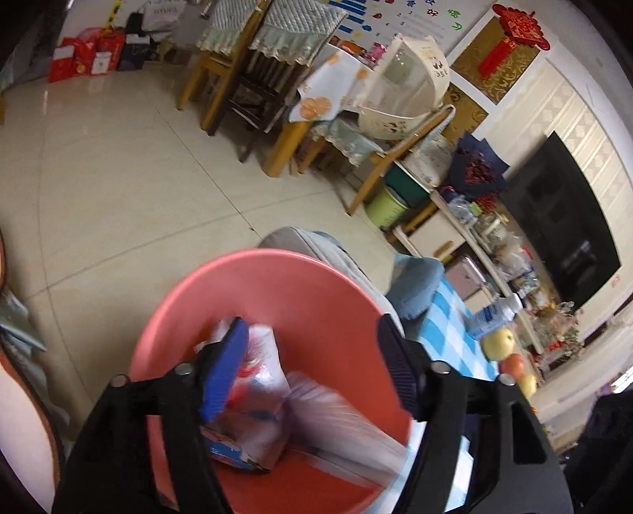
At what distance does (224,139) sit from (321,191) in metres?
0.697

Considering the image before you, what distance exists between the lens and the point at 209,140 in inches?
46.88

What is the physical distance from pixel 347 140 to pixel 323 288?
4.006 feet

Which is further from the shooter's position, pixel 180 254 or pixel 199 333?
pixel 180 254

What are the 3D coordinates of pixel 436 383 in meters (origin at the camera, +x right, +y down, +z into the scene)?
(0.042, 0.042, 0.066)

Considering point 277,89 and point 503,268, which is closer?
point 277,89

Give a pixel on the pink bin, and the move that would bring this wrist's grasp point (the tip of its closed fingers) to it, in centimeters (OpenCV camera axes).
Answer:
[277, 277], offset (-3.0, -1.8, 7.7)

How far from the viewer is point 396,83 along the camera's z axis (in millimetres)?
1108

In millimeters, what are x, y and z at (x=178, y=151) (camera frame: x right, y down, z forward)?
(-672, -534, 998)

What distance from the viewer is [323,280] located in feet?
0.720

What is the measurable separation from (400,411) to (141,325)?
24.84 inches

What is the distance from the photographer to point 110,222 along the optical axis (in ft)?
1.964

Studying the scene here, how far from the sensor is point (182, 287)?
0.430ft

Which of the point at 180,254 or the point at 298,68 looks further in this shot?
the point at 298,68

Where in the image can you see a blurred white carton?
[340,419]

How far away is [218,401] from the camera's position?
72 mm

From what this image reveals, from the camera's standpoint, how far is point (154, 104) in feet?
3.776

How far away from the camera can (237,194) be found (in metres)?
1.044

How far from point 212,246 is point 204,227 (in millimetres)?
93
